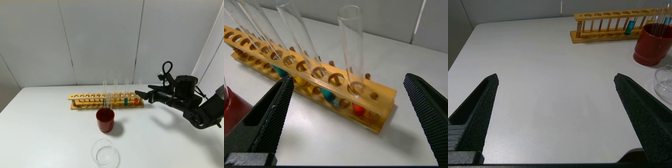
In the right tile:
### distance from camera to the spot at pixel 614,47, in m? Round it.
0.43 m

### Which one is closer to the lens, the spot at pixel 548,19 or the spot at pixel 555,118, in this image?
The spot at pixel 555,118

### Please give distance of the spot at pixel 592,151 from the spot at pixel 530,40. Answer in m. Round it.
0.35 m

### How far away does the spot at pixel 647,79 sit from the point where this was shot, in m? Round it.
0.35 m

